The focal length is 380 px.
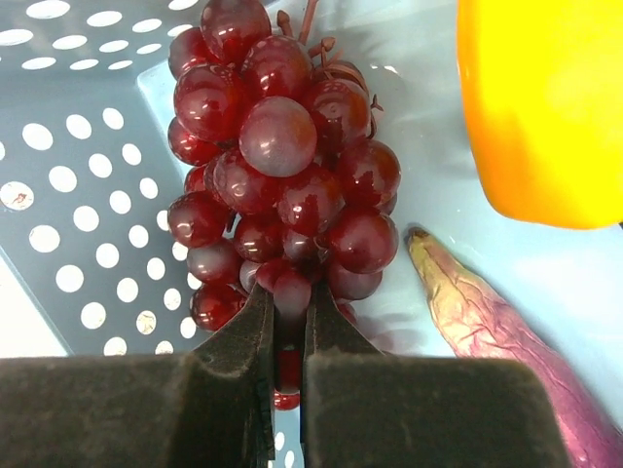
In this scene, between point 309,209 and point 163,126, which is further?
point 163,126

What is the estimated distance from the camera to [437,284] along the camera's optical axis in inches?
5.60

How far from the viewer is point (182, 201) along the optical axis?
11.7 cm

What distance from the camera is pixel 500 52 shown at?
2.85 inches

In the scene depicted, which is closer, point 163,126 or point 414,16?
point 414,16

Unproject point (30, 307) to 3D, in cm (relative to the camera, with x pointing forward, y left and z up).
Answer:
(11.4, 8.6, -2.1)

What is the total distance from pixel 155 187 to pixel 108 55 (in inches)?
2.06

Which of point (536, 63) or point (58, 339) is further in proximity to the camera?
point (58, 339)

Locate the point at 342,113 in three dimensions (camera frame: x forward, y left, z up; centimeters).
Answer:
(10.0, -0.7, 3.2)

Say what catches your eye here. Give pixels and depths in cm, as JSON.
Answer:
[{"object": "eggplant", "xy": [496, 331], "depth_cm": 13.6}]

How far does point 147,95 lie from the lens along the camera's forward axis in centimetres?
15.9

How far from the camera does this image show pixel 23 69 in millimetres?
110

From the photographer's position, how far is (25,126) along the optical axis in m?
0.117

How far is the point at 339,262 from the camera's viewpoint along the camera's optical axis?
0.363 ft

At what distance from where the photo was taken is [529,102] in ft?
0.228

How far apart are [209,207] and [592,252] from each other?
134mm

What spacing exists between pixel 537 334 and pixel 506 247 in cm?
4.3

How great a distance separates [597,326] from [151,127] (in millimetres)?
198
